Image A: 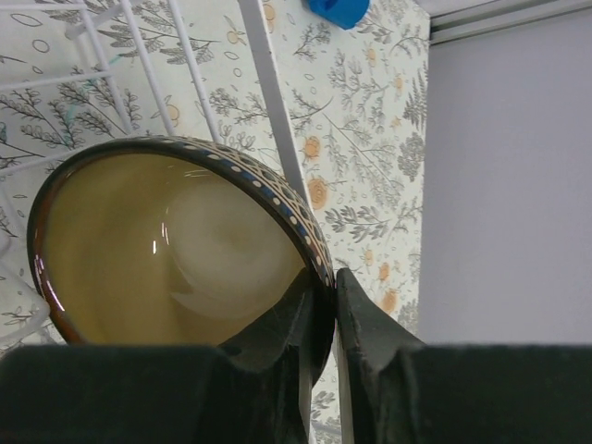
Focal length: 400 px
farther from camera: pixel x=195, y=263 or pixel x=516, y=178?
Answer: Pixel x=516, y=178.
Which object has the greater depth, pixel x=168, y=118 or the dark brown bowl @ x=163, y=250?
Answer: Pixel x=168, y=118.
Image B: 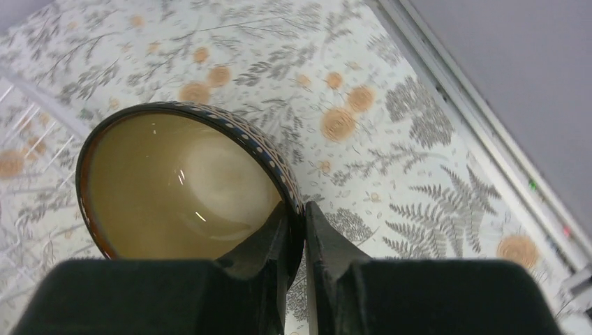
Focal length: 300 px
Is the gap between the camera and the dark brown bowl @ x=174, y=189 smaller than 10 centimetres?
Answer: No.
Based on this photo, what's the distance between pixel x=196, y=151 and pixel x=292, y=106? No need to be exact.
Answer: 21 centimetres.
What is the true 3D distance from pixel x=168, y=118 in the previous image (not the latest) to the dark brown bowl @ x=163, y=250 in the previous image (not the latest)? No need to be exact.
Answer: 11 centimetres.
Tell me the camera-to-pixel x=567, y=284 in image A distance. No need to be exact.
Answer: 44 centimetres.
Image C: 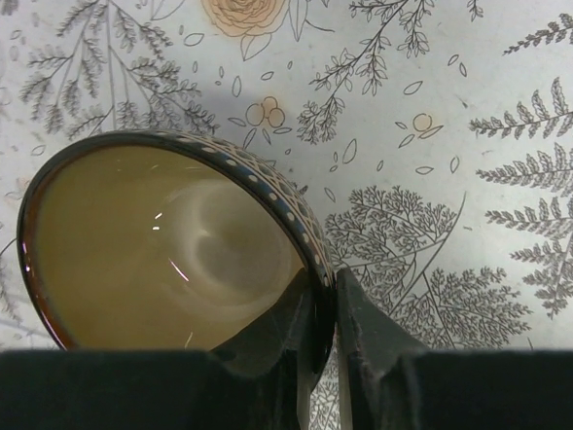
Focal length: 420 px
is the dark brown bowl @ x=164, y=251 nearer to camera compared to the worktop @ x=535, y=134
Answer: No.
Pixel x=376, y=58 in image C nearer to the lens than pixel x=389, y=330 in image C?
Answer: No.
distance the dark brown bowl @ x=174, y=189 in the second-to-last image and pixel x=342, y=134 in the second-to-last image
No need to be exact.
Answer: 23 centimetres.
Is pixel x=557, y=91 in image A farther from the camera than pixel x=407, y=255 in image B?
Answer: Yes.
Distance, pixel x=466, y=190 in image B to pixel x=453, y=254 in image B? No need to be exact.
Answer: 7 centimetres.
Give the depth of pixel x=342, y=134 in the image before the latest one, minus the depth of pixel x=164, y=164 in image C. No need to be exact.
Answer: 20 centimetres.
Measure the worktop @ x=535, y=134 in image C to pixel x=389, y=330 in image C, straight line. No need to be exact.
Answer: 12 centimetres.
